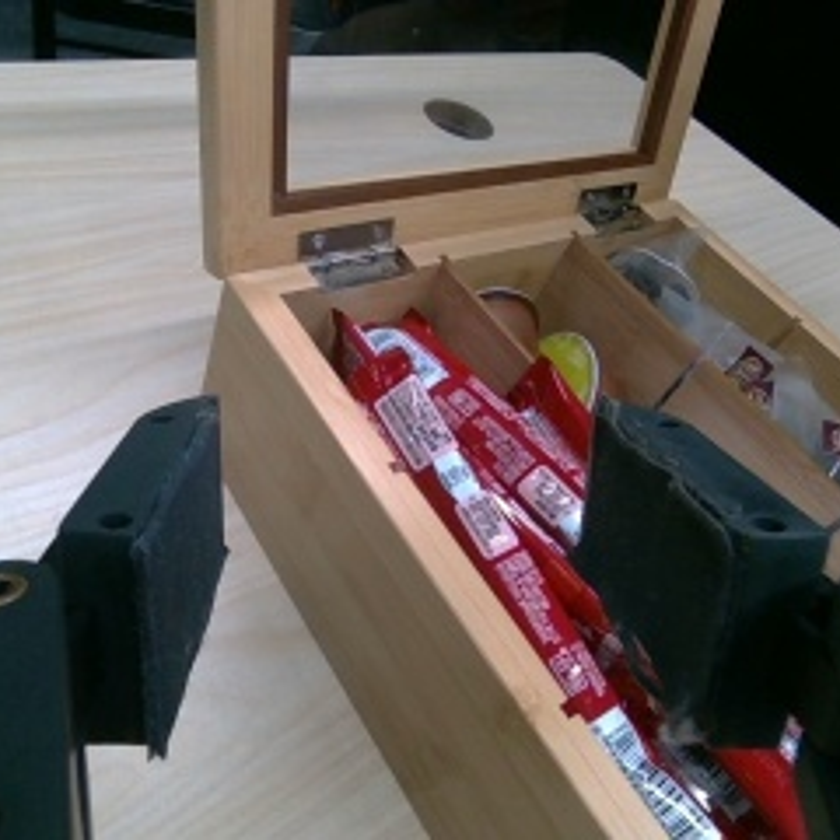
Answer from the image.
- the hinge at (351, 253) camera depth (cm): 25.3
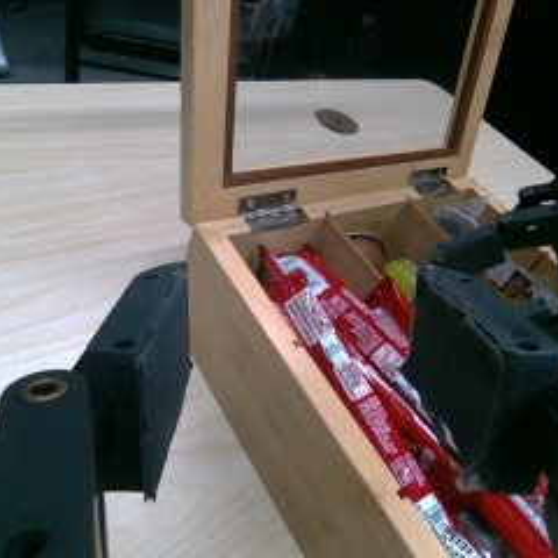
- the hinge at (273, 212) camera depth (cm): 27.4
